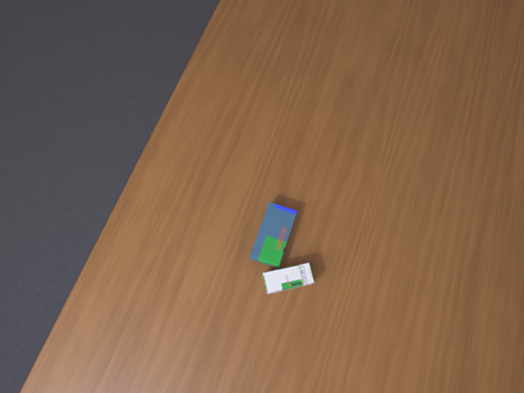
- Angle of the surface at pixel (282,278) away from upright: 90 degrees
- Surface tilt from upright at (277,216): 90 degrees
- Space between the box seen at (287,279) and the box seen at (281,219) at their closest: 0.4cm
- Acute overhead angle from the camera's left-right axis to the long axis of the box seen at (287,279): 12 degrees
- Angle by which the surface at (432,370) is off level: 0 degrees
